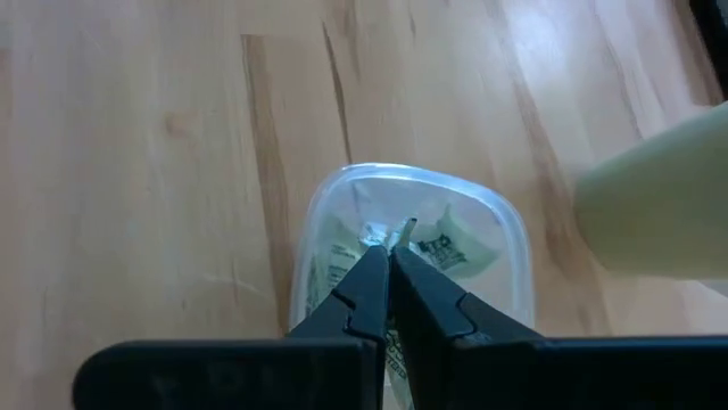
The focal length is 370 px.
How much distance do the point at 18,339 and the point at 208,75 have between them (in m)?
0.123

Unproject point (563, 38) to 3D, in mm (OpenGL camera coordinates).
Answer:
(145, 118, -264)

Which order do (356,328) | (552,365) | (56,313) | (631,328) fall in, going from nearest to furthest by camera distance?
(552,365)
(356,328)
(56,313)
(631,328)

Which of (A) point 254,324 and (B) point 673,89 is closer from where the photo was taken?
(A) point 254,324

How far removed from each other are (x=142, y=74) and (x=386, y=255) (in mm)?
136

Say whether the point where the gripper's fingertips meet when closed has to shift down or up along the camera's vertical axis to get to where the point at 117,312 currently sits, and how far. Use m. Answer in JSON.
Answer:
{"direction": "down", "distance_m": 0.022}

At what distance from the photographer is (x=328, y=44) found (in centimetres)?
19.5

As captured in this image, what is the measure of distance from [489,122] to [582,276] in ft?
0.350

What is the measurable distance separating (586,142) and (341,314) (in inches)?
9.61

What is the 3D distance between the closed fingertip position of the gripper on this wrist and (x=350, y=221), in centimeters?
2.6

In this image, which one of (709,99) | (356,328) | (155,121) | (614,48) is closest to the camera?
(356,328)

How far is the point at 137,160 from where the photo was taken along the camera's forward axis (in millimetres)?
151

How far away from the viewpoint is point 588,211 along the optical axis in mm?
221

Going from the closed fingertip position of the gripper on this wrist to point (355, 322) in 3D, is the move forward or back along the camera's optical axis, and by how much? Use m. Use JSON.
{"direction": "back", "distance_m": 0.045}

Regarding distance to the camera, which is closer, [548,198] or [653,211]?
[653,211]

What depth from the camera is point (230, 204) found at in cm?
16.0

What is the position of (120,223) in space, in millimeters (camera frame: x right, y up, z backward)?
(-95, -8, -144)

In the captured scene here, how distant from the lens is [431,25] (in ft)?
0.733

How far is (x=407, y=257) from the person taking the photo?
0.322 feet

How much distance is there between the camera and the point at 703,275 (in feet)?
0.605

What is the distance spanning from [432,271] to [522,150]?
0.165m

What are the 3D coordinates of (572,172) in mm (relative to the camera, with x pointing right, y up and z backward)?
(134, 20, -236)

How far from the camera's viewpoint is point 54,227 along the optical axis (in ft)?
0.446

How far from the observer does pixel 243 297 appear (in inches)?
6.03

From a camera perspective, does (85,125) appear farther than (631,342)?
Yes

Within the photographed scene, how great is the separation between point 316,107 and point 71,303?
129mm

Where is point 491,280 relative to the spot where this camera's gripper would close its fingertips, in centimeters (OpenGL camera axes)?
(4.0, -1.1, -3.4)
